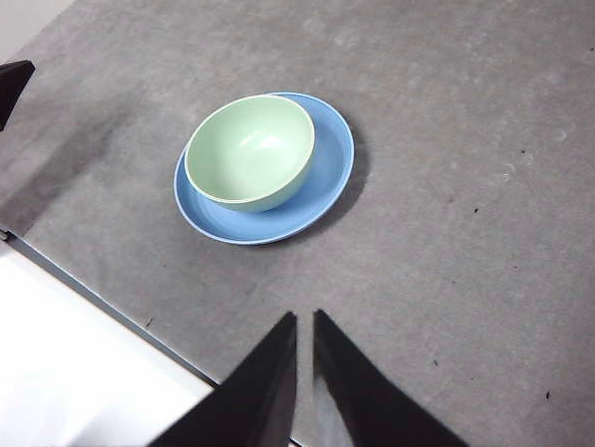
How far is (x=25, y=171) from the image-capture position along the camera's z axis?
59.4cm

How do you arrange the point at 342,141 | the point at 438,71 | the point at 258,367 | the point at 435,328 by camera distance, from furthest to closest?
the point at 438,71 > the point at 342,141 > the point at 435,328 > the point at 258,367

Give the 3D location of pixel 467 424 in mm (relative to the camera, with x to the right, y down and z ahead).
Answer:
(126, 149, 338)

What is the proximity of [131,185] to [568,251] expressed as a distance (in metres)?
0.459

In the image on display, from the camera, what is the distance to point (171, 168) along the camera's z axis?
1.770ft

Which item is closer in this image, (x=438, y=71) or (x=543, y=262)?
(x=543, y=262)

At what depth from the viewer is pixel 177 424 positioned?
7.3cm

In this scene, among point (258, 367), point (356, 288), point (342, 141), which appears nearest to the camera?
point (258, 367)

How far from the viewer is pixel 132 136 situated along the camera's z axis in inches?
22.91

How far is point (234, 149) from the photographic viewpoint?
502 mm

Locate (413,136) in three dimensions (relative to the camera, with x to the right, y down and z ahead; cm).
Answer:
(12.4, -9.3, 48.1)

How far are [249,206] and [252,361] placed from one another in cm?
34.7

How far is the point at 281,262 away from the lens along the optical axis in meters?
0.442

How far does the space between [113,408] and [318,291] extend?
0.208 metres

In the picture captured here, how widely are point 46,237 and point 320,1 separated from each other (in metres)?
0.471

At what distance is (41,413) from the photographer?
0.420 meters

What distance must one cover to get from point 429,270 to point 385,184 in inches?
4.06

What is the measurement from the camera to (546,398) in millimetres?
335

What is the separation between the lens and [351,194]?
0.462 meters

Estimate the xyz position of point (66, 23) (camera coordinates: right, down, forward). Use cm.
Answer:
(-38.5, -33.4, 75.9)

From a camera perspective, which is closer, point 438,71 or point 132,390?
point 132,390

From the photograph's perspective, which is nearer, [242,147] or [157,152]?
[242,147]

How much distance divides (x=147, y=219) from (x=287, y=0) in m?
0.381
